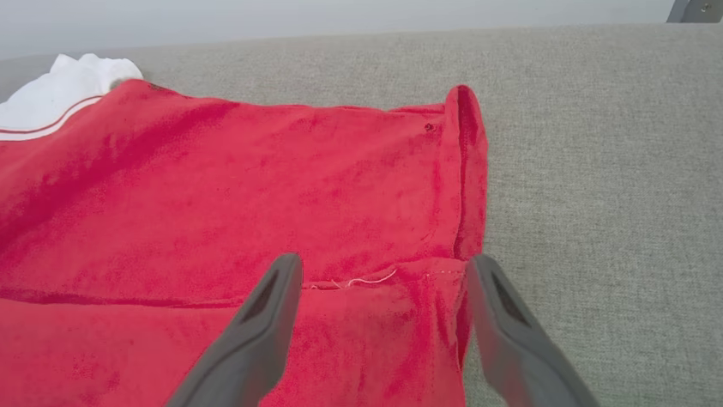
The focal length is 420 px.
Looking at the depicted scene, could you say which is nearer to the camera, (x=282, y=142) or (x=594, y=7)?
(x=282, y=142)

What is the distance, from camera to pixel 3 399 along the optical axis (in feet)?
0.654

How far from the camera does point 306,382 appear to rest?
0.179 metres

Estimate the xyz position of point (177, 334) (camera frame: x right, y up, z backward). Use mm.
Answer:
(-86, -61, -200)

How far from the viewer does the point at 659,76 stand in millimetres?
254

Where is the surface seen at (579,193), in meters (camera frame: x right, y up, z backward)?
(0.113, 0.005, -0.214)

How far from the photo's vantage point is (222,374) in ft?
0.238

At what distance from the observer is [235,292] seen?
0.212 m

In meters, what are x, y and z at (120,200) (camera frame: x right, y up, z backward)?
(-0.147, 0.002, -0.260)

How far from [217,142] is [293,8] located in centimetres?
30.7

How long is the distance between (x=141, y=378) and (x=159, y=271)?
53 mm

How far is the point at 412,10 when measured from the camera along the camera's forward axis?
48.4 cm

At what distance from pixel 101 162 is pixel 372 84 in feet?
0.593

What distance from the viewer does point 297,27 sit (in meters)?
0.527

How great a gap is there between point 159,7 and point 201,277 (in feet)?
1.519

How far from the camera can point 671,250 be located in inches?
7.46

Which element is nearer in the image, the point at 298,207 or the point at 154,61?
the point at 298,207

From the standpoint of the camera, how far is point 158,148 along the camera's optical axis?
27.5 centimetres

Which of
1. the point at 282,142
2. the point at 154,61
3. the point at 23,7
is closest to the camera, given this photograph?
the point at 282,142

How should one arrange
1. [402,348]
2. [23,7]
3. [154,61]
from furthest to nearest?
1. [23,7]
2. [154,61]
3. [402,348]

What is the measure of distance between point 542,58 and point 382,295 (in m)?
0.203

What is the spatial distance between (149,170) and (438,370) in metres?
0.211

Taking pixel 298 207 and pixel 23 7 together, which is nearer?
pixel 298 207
